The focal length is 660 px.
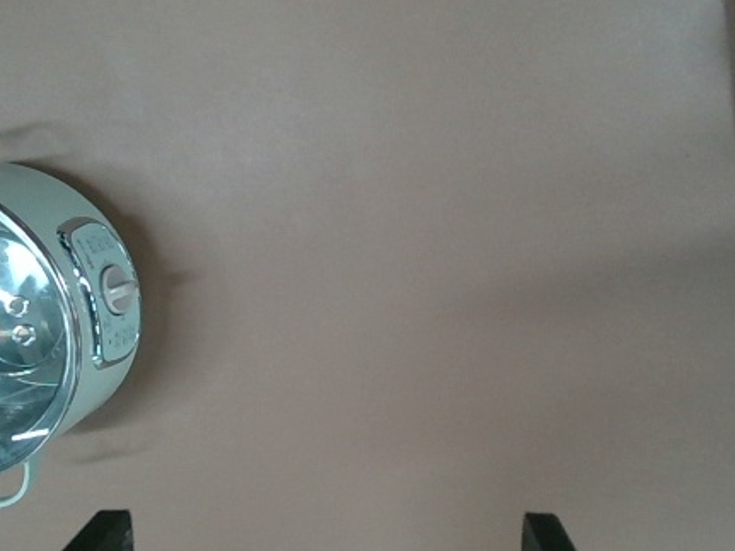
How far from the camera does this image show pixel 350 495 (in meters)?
0.645

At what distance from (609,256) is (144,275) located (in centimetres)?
42.5

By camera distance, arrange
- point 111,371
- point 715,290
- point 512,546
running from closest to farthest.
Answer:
1. point 111,371
2. point 715,290
3. point 512,546

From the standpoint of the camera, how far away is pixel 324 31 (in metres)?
0.568

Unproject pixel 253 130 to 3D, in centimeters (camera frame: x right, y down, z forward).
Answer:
(-10.1, -12.7, 58.6)

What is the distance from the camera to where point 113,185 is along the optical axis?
0.603 metres

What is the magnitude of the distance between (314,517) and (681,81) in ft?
1.715

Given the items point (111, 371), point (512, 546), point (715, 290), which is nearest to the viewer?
point (111, 371)

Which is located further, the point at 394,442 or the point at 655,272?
the point at 394,442

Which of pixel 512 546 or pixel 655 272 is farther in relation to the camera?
pixel 512 546

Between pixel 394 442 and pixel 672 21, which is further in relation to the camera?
pixel 394 442

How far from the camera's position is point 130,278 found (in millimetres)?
557

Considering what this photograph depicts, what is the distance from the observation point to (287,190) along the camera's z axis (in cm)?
59.4

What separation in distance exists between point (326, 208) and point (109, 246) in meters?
0.186

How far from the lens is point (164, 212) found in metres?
0.605

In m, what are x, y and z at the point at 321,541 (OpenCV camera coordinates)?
(-0.046, 0.268, 0.656)

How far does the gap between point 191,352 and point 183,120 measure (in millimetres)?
214

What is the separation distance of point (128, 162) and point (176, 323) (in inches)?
6.01

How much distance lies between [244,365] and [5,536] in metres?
0.325

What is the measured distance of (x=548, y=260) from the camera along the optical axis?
0.591 m

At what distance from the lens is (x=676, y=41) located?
1.812ft

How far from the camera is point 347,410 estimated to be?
2.061ft

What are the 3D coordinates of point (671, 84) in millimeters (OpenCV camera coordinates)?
(255, -160, 559)
